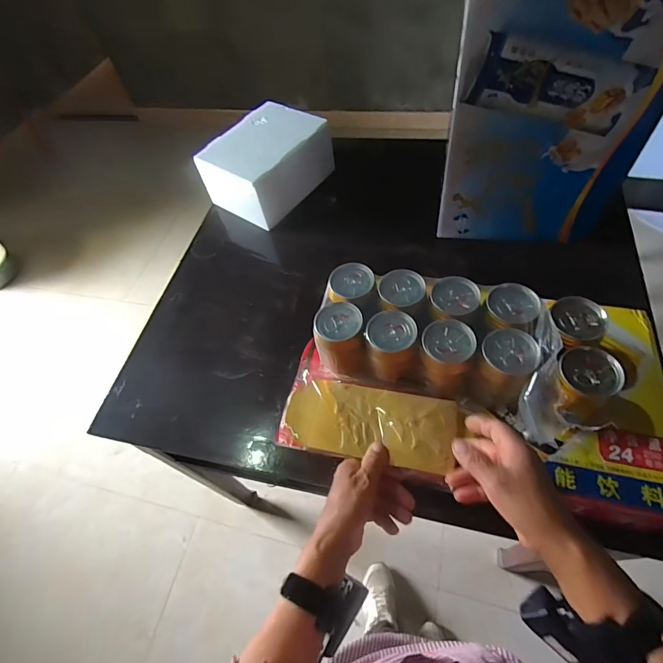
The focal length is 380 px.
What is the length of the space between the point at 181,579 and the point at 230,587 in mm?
173

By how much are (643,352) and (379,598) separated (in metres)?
1.013

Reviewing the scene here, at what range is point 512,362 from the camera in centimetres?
43.0

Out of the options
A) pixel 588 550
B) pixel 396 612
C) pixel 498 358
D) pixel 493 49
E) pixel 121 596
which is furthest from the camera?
pixel 121 596

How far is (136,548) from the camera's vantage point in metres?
1.332

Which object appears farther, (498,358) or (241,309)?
(241,309)

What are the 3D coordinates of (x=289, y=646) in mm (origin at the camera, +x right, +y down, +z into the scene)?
(-36, 270, 329)

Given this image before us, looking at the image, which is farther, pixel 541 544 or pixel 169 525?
pixel 169 525

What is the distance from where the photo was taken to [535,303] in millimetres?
461

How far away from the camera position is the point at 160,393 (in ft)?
2.214

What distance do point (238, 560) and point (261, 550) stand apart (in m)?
0.077

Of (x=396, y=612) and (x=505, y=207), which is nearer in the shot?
(x=505, y=207)

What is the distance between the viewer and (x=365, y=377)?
50.9 cm

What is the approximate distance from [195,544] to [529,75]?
59.53 inches

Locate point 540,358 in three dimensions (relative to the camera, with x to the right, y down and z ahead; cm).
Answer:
(22.8, 2.9, 42.0)

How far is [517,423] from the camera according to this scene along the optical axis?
474mm

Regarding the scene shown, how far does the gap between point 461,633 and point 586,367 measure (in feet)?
3.700

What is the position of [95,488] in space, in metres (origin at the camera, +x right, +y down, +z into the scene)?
(-0.888, 0.589, 1.448)

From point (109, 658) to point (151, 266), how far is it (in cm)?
178.3

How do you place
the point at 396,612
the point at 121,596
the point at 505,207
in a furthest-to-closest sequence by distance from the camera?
1. the point at 121,596
2. the point at 396,612
3. the point at 505,207

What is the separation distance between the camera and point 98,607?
1.250m

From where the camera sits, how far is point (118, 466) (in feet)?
4.907

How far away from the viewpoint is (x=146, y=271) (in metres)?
2.229
